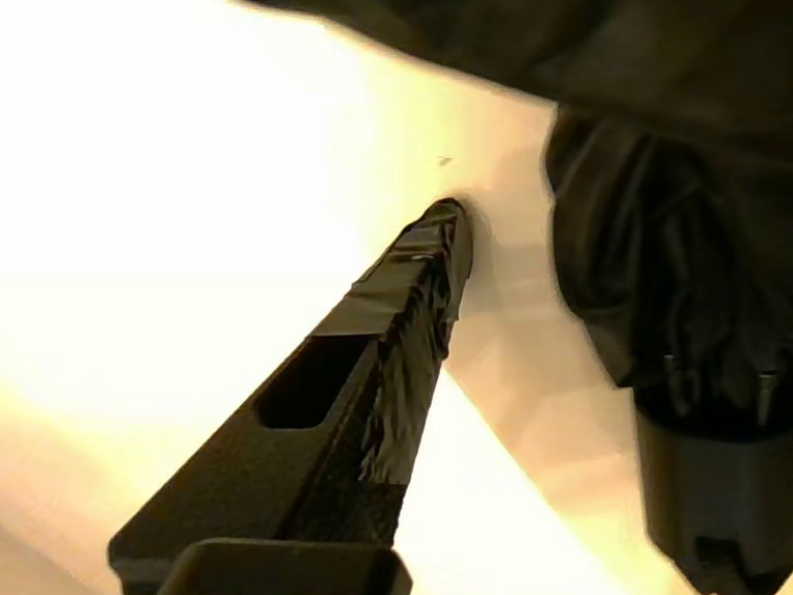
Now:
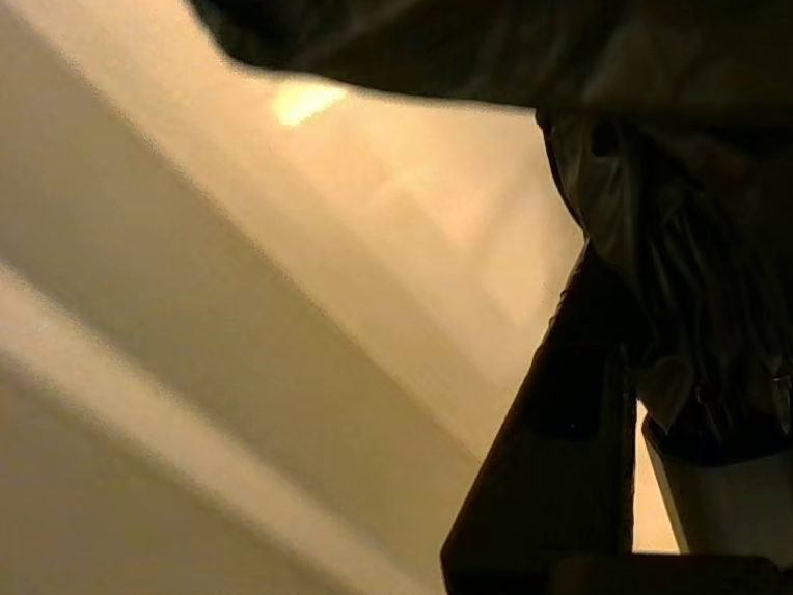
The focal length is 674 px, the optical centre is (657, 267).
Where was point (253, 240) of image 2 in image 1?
[92, 553]
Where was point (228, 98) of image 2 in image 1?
[79, 477]
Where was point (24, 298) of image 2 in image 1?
out of view
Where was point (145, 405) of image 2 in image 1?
out of view
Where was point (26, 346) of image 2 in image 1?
out of view
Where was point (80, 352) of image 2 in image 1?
out of view
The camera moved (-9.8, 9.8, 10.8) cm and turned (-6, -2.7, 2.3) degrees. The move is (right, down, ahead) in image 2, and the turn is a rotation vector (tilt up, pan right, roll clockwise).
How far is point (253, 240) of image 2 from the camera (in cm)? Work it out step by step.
Same point in image 1: (92, 553)
Lens distortion: small
Without the rotation = (92, 553) rotated by (6, 2.7, -2.3) degrees = (173, 484)
Shift in y = 484 - 240 = 244 px
Pixels from centre = 484 - 267 = 217 px
Depth = (focal length * move down - pixels from centre * move ahead) / shift = (674 * 9.8 - 217 * 10.8) / 244 = (6605.2 - 2343.6) / 244 = 4261.6 / 244 = 17.5 cm
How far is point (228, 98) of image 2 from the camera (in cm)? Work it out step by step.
Same point in image 1: (79, 477)
Lens distortion: small
Without the rotation = (79, 477) rotated by (6, 2.7, -2.3) degrees = (153, 416)
Shift in y = 416 - 98 = 318 px
Pixels from centre = 416 - 267 = 149 px
Depth = (focal length * move down - pixels from centre * move ahead) / shift = (674 * 9.8 - 149 * 10.8) / 318 = (6605.2 - 1609.2) / 318 = 4996 / 318 = 15.7 cm
